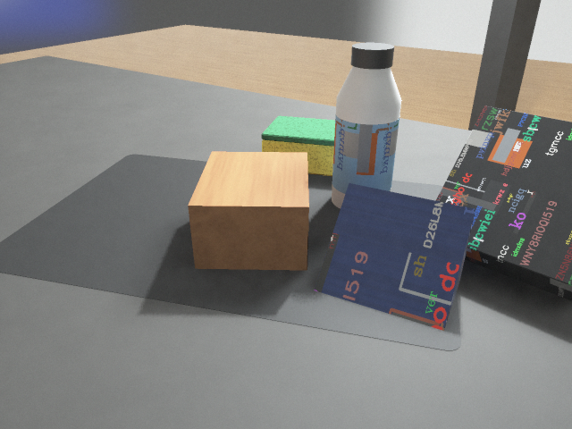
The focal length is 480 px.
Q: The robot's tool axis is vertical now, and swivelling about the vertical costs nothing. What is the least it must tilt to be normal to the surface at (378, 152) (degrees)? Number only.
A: 90
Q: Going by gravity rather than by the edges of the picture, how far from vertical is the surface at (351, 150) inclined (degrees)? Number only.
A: 0
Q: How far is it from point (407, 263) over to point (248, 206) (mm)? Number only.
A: 101
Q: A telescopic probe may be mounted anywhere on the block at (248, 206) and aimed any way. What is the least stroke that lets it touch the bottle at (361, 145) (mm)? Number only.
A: 23
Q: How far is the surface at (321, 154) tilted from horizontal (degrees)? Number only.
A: 90
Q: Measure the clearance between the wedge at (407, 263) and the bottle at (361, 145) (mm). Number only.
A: 55
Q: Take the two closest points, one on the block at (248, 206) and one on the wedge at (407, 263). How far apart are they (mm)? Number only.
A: 13
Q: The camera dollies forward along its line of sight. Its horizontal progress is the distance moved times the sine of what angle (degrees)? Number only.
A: 61
